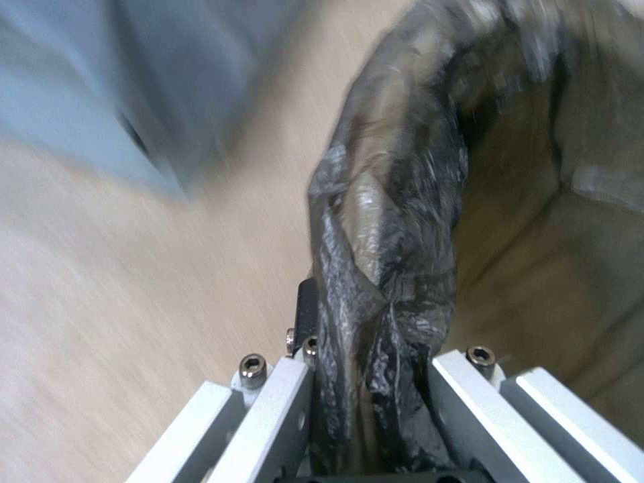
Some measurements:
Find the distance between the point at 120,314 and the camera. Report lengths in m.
0.424 m
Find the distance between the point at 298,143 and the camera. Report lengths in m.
0.556 m
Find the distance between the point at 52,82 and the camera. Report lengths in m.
0.413 m
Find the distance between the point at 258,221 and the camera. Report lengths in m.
0.485 m
